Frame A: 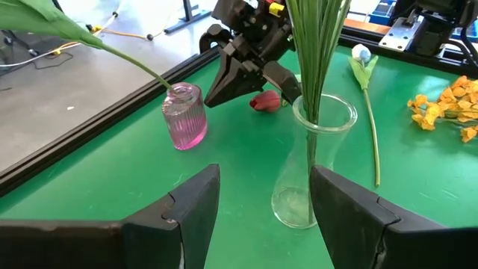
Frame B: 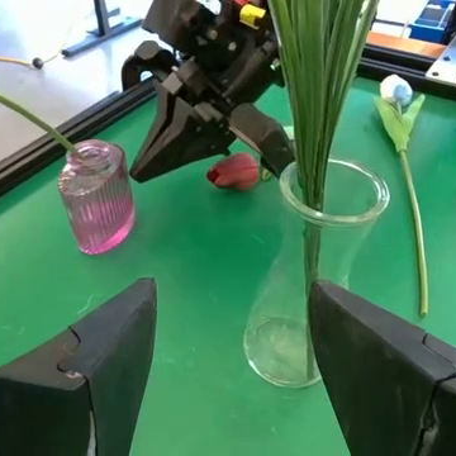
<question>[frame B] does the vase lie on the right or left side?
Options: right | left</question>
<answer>right</answer>
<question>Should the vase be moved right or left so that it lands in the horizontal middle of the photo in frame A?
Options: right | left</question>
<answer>left</answer>
